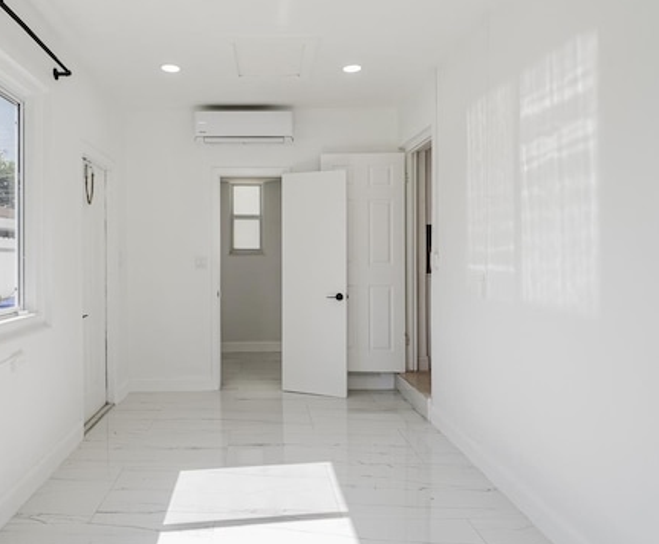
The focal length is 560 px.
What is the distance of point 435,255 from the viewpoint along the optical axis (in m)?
4.24

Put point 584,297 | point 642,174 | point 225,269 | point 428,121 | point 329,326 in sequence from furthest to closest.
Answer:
point 225,269 > point 329,326 > point 428,121 > point 584,297 > point 642,174

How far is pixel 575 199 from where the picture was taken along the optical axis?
2.33 meters

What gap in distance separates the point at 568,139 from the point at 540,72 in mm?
414

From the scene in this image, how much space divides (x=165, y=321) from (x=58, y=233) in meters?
1.96

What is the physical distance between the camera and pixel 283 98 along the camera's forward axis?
4.70 m

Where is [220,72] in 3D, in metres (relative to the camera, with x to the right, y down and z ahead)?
(-0.79, -1.45, 3.95)

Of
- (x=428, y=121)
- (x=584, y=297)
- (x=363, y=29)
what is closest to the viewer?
(x=584, y=297)

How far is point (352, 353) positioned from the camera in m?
5.16

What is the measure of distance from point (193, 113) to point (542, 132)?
10.9ft

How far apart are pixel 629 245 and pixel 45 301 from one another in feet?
9.26

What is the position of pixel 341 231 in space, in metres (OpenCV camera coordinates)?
(0.10, -0.36, 4.95)

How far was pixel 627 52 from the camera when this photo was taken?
6.49 ft

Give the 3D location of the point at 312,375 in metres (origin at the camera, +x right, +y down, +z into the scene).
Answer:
(-0.16, 0.91, 5.09)

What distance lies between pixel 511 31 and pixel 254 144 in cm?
273

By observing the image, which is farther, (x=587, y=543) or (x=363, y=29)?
(x=363, y=29)

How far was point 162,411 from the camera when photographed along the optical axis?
442 cm

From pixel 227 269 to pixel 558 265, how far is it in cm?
506

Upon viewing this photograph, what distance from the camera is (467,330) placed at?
142 inches

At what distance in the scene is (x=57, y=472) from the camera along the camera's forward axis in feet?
10.3

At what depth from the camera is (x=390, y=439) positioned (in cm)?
392

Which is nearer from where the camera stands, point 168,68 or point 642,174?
point 642,174

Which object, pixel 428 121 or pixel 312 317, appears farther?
pixel 312 317
